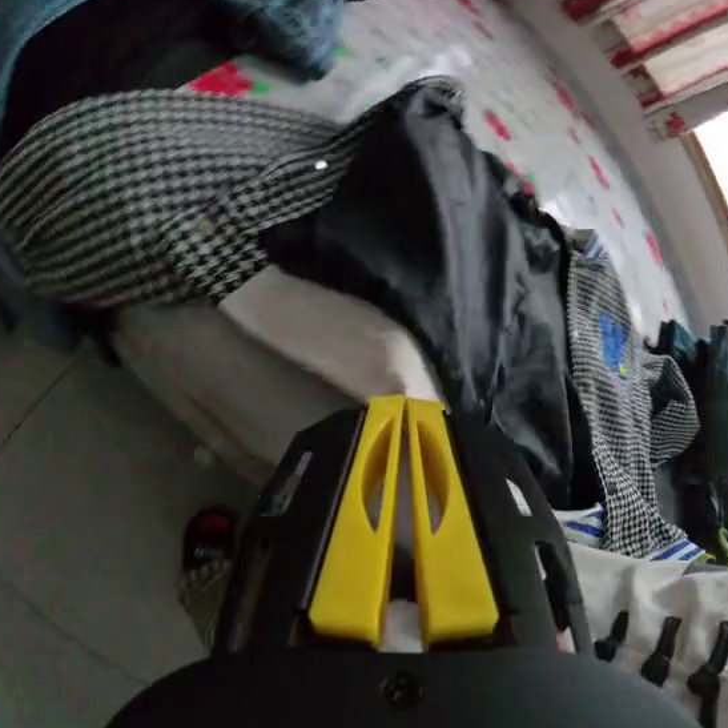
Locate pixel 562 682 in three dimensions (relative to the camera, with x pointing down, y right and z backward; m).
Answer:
(0.047, 0.028, -0.038)

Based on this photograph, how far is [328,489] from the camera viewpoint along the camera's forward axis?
0.085 m

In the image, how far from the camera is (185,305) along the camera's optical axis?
9.73 inches

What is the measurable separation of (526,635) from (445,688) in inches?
0.76

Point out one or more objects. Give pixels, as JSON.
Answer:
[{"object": "checkered sleeve", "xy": [155, 202]}]

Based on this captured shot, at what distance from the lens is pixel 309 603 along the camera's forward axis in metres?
0.061

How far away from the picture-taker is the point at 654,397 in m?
0.586

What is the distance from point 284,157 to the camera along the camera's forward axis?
0.890ft

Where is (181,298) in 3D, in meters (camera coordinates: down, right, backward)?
(-0.045, -0.122, -0.236)

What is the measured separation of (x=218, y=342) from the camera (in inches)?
10.08

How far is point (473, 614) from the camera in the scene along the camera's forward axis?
0.182ft

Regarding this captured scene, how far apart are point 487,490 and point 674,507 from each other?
1.010 meters

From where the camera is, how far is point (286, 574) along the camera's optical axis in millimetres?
66

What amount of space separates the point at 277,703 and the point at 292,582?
0.082ft

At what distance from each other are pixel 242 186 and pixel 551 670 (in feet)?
0.970
